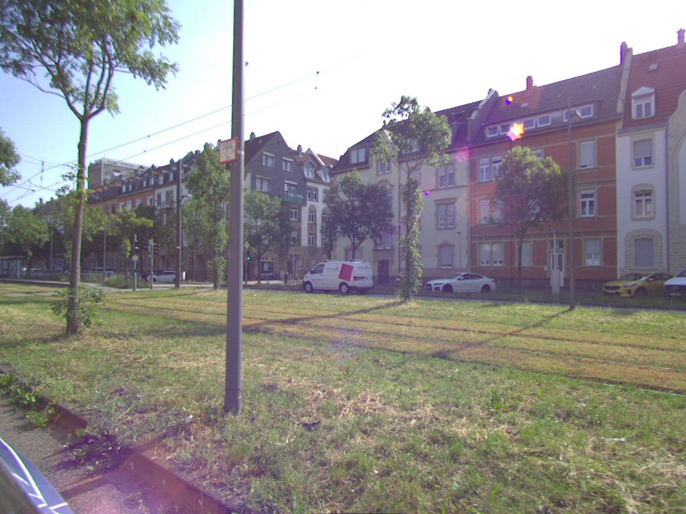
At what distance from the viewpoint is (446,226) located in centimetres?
3778

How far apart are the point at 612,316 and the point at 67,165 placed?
12.9 meters

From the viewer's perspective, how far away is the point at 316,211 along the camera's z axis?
222 ft

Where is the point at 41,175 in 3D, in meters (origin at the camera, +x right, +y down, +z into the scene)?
(-15.66, -4.13, 23.06)

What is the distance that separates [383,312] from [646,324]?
22.8 feet

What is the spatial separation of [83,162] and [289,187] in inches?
2217

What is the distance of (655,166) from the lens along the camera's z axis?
27596mm

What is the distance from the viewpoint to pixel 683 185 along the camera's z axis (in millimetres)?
26569

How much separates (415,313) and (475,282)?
48.2ft

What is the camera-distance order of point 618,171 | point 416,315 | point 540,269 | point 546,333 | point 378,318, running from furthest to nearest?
point 540,269 → point 618,171 → point 416,315 → point 378,318 → point 546,333

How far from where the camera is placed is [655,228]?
90.5 feet

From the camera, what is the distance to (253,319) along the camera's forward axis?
39.4ft

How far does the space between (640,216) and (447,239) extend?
47.8 ft

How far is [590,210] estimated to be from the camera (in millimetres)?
30397

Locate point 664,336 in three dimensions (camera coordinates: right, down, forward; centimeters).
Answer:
(639, 154, 820)

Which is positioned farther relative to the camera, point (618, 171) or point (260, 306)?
point (618, 171)

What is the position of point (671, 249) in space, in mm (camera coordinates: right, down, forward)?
(21423, -496, 26877)

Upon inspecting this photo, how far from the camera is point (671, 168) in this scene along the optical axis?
1061 inches

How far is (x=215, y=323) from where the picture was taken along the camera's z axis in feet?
37.2

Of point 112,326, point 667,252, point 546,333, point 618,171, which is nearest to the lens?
point 546,333

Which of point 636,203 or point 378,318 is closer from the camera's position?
point 378,318

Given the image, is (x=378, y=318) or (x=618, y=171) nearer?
(x=378, y=318)

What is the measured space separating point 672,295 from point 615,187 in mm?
14079
